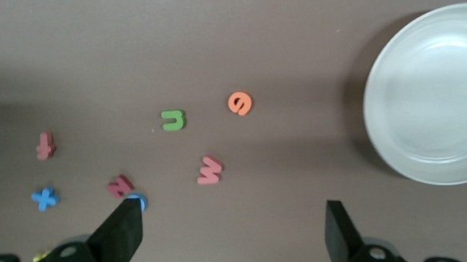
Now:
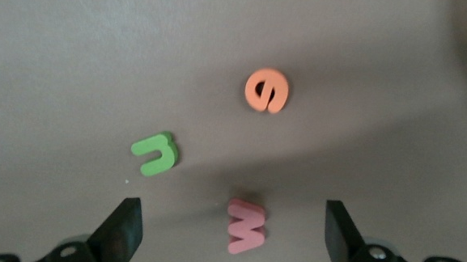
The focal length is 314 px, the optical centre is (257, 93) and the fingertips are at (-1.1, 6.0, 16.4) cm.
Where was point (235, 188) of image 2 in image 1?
[209, 148]
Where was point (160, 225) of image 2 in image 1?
[164, 158]
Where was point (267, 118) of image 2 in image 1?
[237, 117]
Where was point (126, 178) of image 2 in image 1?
[152, 128]
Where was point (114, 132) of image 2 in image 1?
[153, 102]
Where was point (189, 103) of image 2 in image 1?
[197, 98]
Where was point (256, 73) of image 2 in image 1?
[236, 93]
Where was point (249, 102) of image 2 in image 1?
[229, 106]
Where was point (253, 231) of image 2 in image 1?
[213, 174]
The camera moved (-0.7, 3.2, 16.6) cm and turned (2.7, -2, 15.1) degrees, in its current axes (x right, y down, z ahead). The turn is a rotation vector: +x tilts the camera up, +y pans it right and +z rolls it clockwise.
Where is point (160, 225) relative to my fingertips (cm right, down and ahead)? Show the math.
Same point in image 1: (164, 158)
Lens distortion: small
With the camera's turn undone = (164, 158) rotated by (-2.7, 2, -15.1) degrees = (197, 194)
Shift in x = 197 - 160 = 37 px
Pixels from centre = 197 - 257 = -60 px
Depth = (focal length * move right - pixels from centre * move ahead) / shift = (314 * (-0.7) - (-60) * 16.6) / 37 = (-219.8 - (-996)) / 37 = 776.2 / 37 = 21.0 cm
Right of the camera = (x - centre x) * depth / focal length = (160 - 257) * 21.0 / 314 = -6.5 cm
Down from the camera = (y - centre y) * depth / focal length = (225 - 93) * 21.0 / 314 = 8.8 cm
From the fingertips = (right, down, depth) - fingertips = (-6.5, 8.8, 21.0) - (-1.1, 6.0, 16.4) = (-5.4, 2.8, 4.6) cm
Between the fingers? no
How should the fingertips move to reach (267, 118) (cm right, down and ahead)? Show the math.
Same point in image 1: (237, 117)
Lens distortion: small, but the parallax is too slight for a reliable depth
Depth: about 19.6 cm
Right of the camera = (x - centre x) * depth / focal length = (267 - 257) * 19.6 / 314 = 0.6 cm
Down from the camera = (y - centre y) * depth / focal length = (118 - 93) * 19.6 / 314 = 1.6 cm
From the fingertips = (right, down, depth) - fingertips = (0.6, 1.6, 19.6) - (-1.1, 6.0, 16.4) = (1.7, -4.4, 3.2) cm
Between the fingers? no
